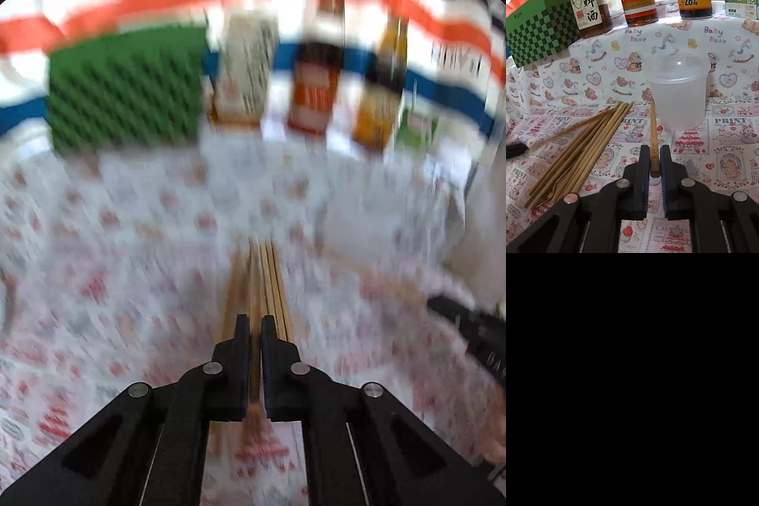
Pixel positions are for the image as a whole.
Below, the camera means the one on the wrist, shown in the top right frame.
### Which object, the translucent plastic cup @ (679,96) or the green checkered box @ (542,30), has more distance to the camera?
The green checkered box.

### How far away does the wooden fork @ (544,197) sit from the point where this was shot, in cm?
About 18 cm.

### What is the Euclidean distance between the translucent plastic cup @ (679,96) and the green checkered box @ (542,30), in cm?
About 28 cm.

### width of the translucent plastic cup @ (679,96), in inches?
About 3 in.

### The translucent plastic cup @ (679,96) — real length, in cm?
About 13 cm.

